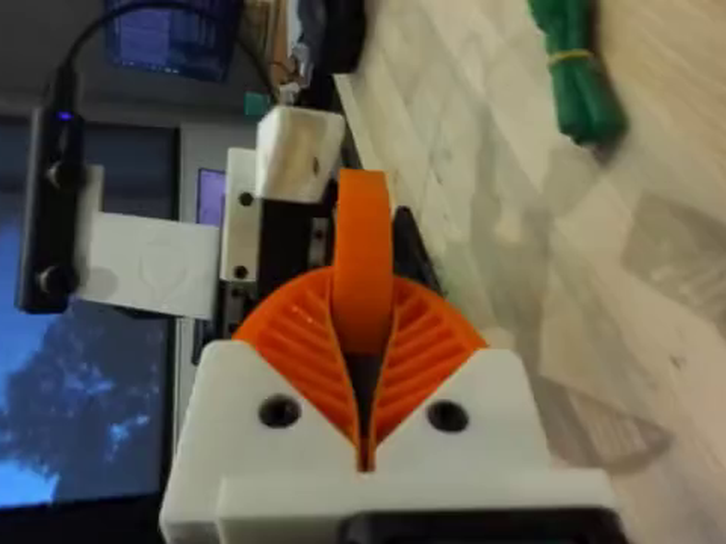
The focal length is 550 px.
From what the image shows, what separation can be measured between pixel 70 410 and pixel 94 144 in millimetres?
1148

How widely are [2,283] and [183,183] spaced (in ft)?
2.722

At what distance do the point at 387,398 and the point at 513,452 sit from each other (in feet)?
0.098

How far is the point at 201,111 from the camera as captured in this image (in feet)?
8.544

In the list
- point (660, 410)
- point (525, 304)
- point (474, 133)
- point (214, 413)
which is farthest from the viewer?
point (474, 133)

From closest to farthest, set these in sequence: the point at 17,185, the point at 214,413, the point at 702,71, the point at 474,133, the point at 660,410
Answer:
the point at 214,413 → the point at 702,71 → the point at 660,410 → the point at 474,133 → the point at 17,185

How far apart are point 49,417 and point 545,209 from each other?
7.087 ft

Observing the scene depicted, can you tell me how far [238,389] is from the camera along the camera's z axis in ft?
0.392

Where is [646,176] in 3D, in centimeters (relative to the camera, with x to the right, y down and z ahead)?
(14.3, -4.9, 28.3)

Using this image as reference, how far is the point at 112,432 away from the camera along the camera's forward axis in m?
2.073

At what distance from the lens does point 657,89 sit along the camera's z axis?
0.909 feet

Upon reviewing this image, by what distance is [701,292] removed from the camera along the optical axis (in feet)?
0.835

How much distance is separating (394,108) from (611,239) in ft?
1.195

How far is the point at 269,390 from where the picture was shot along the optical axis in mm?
120

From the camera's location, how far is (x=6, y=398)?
1977 millimetres

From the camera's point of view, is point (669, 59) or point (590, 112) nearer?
point (669, 59)

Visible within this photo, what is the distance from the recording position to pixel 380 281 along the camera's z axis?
0.151 meters

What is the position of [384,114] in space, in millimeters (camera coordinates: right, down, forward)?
(25, -184, 640)

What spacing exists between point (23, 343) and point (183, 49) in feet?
4.466

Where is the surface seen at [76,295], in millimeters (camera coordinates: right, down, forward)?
(-178, 15, 338)

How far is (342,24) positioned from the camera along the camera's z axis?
67.9 cm

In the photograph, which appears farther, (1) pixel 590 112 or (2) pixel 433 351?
(1) pixel 590 112
